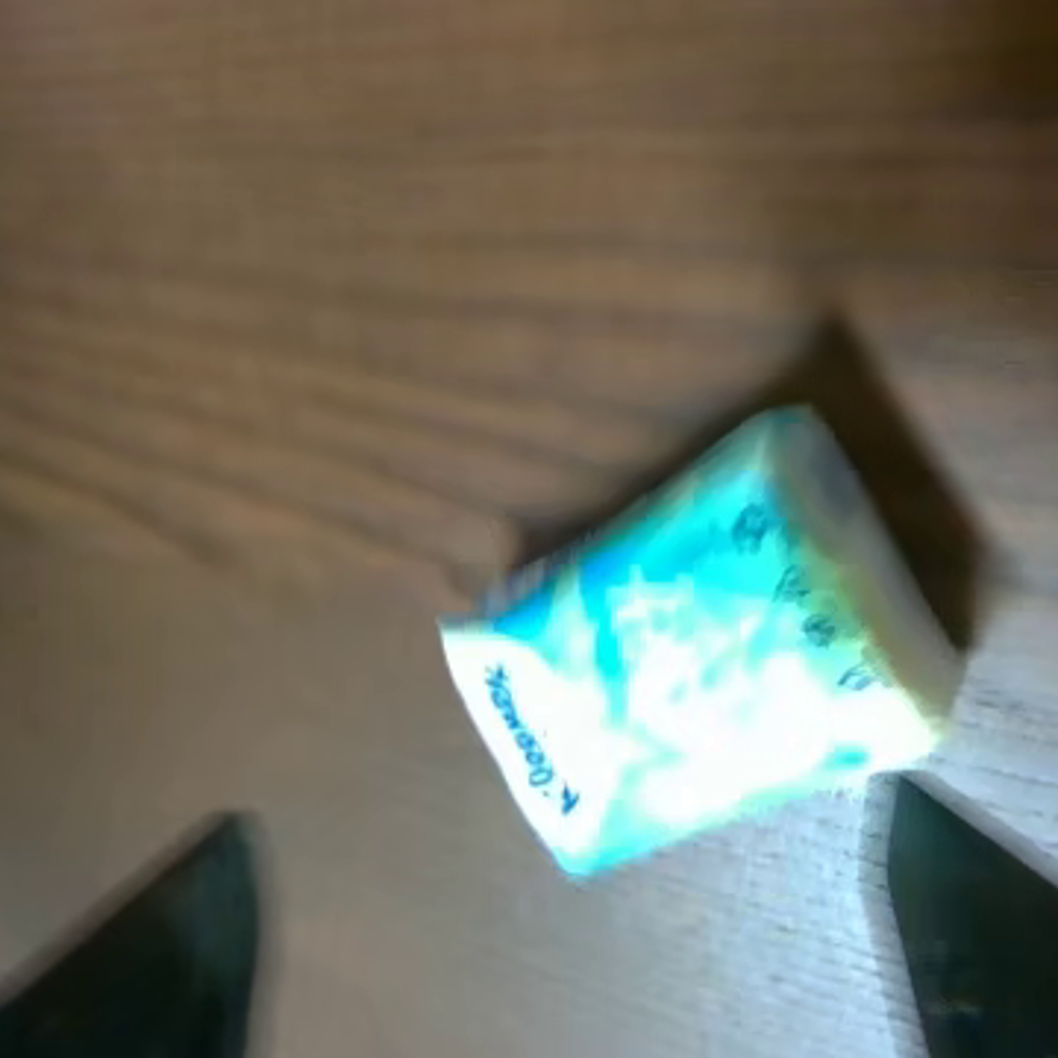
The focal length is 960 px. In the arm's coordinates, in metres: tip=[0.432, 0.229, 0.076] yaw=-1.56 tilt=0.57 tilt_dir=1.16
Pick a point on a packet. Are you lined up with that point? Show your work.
Packet: at (706, 665)
Spot straight below the gripper: (720, 706)
Error right in the picture: about -0.003 m
Error up in the picture: about 0.005 m
Picture right, in the arm's axes = (cos(yaw), sin(yaw)) = (cos(-1.56), sin(-1.56)) = (0.011, -1.000)
Picture up, in the arm's axes = (-sin(yaw), cos(yaw)) = (1.000, 0.011)
Move = error right * picture right + error up * picture up = -0.003 * (0.011, -1.000) + 0.005 * (1.000, 0.011) = (0.005, 0.003) m
Goal = tip + move = (0.432, 0.229) + (0.005, 0.003) = (0.437, 0.232) m
Distance to move = sqrt(0.005^2 + 0.003^2) = 0.006 m
Lined up (within 0.02 m)? 0.006 < 0.02, so yes
